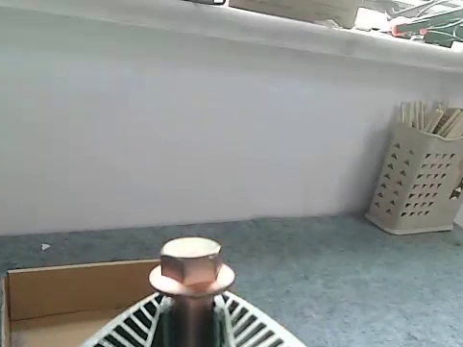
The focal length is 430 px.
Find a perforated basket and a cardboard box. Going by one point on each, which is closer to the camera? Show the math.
Perforated basket: pixel (428, 172), depth ~ 61.1 cm
Cardboard box: pixel (57, 307), depth ~ 38.5 cm
Comparison: 38.5 < 61.1
Answer: cardboard box
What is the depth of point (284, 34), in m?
0.47
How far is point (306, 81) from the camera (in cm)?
53.9
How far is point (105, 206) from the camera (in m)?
0.52
